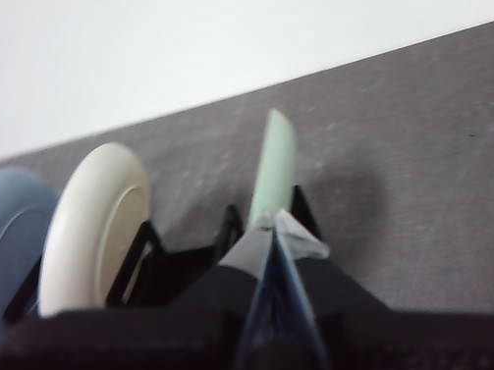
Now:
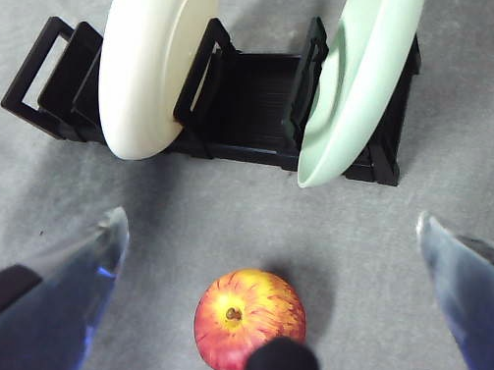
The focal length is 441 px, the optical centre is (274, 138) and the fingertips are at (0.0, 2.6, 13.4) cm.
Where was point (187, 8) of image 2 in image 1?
[122, 203]
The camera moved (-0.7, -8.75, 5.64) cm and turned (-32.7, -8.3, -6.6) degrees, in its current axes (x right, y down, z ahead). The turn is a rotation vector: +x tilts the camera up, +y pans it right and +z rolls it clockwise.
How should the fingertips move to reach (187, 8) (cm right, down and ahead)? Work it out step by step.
Same point in image 1: (122, 203)
Lens distortion: small
With the camera's turn undone = (122, 203) rotated by (32.7, 8.3, 6.6) degrees = (190, -75)
Parallax in y = -75 − 8 = -83 px
Pixels from centre = -75 − 138 = -213 px
Depth = (focal length × move down − pixels from centre × move ahead) / parallax = (441 × (-8.75) − (-213) × 5.64) / (-83) = (-3858.75 − (-1201.32)) / (-83) = -2657.43 / (-83) = 32.0 cm
Right of the camera = (x − centre x) × depth / focal length = (187 − 274) × 32.0 / 441 = -6.3 cm
Down from the camera = (y − centre y) × depth / focal length = (8 − 138) × 32.0 / 441 = -9.4 cm
From the fingertips = (right, down, depth) − fingertips = (-6.3, -9.4, 32.0) − (0.0, 2.6, 13.4) = (-6.3, -12.0, 18.6) cm
Would the fingertips close on that exact spot? no
